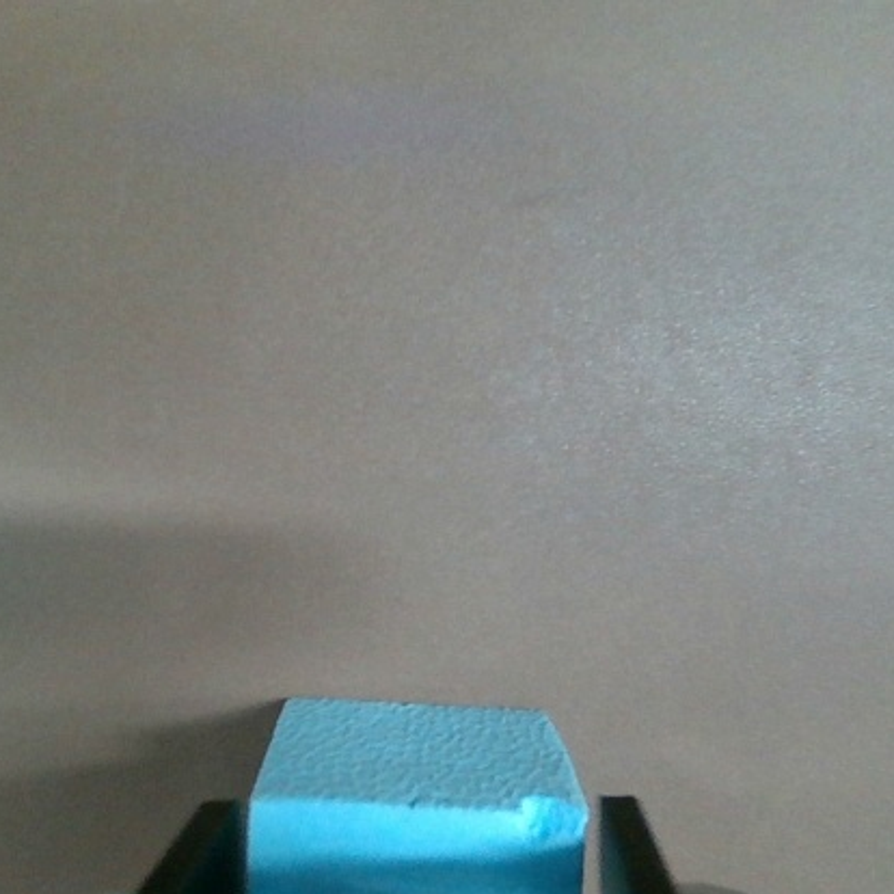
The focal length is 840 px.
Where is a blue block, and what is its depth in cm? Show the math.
Location: (415, 847)
Opposite edges: (250, 866), (580, 878)
Apparent size = √((580 - 250)² + (878 - 866)²) = 330 px
Real size ≈ 5.7 cm
Depth = focal length · real size / apparent size = 840 · 5.7 / 330 = 14.5 cm
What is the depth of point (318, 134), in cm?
17.8
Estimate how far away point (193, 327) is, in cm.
17.8
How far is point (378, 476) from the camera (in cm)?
18.4
